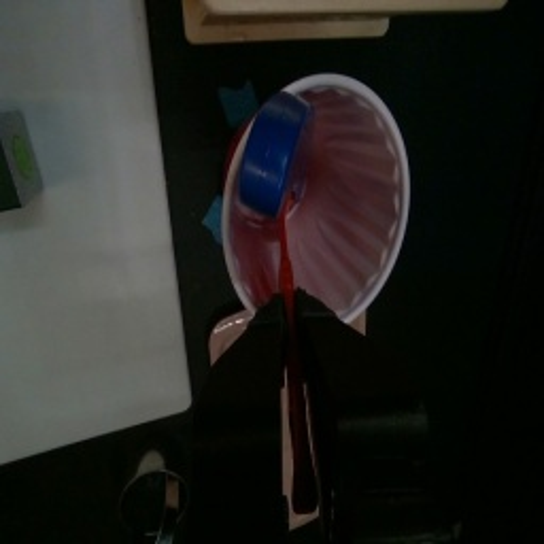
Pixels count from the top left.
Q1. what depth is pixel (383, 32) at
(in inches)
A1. 10.5 inches

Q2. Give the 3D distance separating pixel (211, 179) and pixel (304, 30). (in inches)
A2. 4.2 inches

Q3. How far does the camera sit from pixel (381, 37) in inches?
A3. 10.7 inches

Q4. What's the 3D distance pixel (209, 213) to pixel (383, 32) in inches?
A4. 7.0 inches

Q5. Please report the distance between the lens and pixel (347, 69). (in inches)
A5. 10.7 inches

